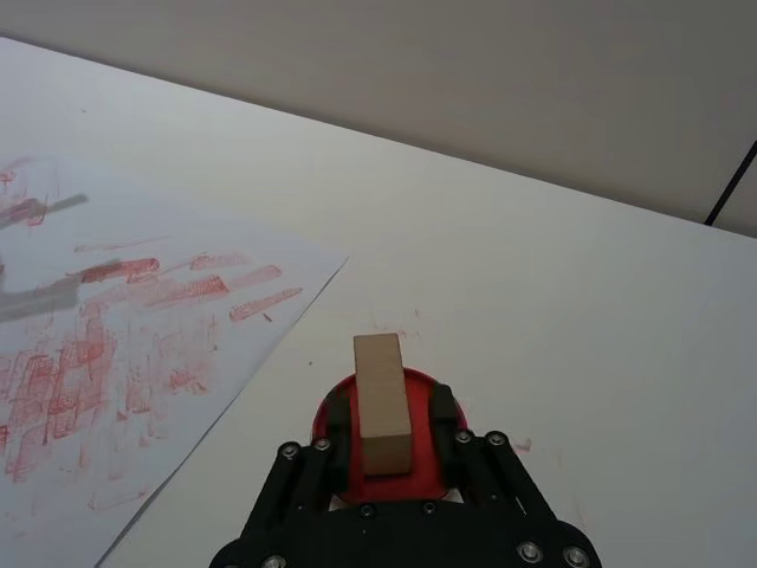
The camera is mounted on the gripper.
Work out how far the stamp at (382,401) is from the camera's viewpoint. 15.5 cm.
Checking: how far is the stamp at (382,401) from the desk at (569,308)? 14.7 cm.
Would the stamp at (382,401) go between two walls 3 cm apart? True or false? True.
